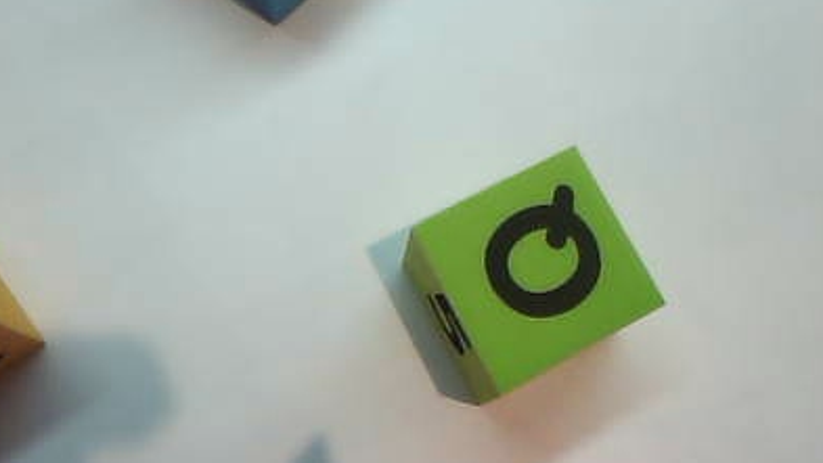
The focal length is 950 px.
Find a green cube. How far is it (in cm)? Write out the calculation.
Position in the image: (526, 271)
Edges: (484, 190), (571, 353)
Span in the image = sqrt((571 - 484)**2 + (353 - 190)**2) = 185 px
Physical span ~ 4.8 cm
Depth = focal length * physical span / span in the image = 950 * 4.8 / 185 = 24.6 cm
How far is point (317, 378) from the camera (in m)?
0.284
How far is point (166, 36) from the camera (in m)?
0.310
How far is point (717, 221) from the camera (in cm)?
31.4
